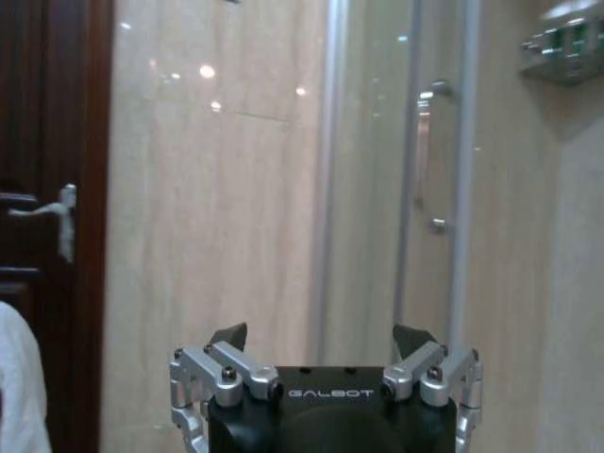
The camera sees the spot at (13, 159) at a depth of 74.7 centimetres.
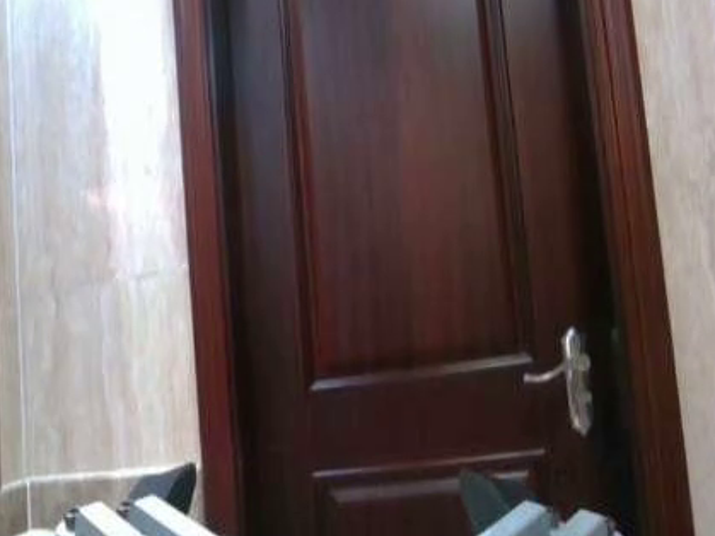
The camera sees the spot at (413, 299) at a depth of 111.2 centimetres.
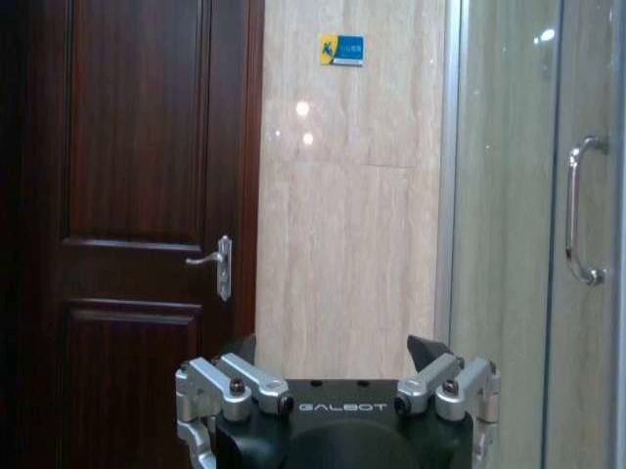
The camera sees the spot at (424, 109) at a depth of 86.9 centimetres.
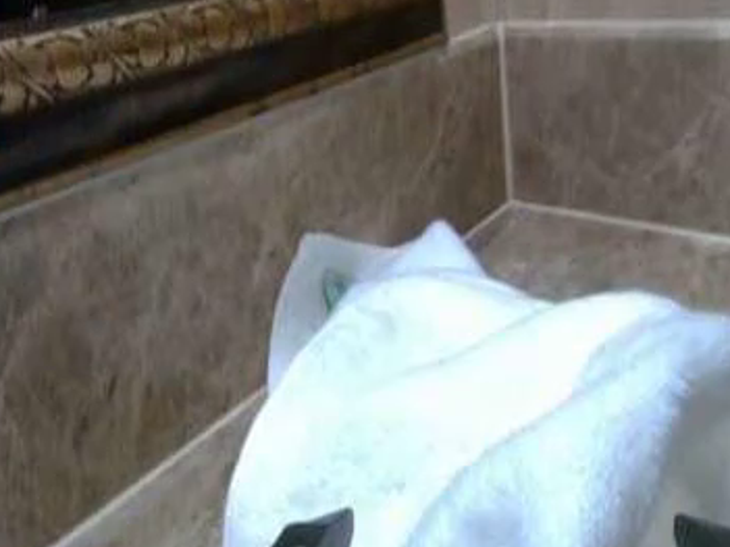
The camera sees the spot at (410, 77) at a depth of 49.4 centimetres.
